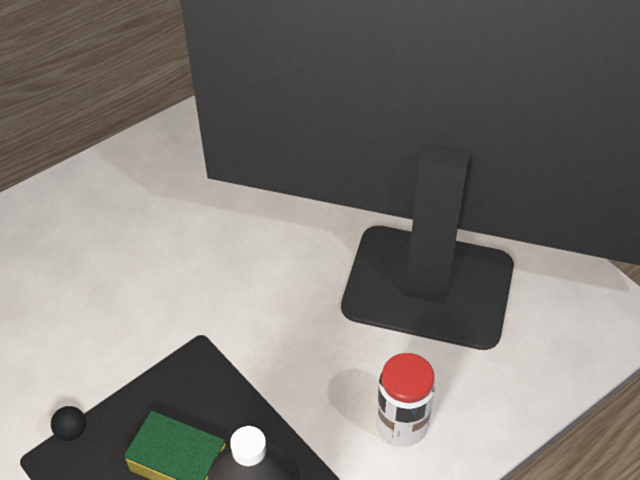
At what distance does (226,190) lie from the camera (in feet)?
4.673

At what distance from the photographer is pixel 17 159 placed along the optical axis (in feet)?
7.627

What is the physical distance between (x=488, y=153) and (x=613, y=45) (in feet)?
0.672

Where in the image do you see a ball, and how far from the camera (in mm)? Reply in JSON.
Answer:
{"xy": [68, 423], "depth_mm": 1137}

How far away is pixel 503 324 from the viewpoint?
49.95 inches

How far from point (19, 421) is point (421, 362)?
1.688 feet

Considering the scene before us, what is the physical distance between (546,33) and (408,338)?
482 millimetres

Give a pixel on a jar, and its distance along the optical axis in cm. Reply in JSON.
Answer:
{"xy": [405, 399], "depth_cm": 106.5}

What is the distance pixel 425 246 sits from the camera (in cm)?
119.3

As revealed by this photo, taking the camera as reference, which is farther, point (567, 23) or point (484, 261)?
point (484, 261)

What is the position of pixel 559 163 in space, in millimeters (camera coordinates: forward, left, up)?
(1057, -270, 86)

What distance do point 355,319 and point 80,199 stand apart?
1.534ft

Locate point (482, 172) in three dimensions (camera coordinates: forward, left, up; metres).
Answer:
(1.101, -0.191, 0.079)

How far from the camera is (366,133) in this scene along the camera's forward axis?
1.103 metres

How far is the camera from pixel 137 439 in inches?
44.16

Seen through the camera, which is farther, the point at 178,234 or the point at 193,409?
the point at 178,234

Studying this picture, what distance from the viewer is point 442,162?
107.4cm

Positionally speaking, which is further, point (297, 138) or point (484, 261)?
point (484, 261)

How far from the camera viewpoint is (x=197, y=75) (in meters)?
1.105
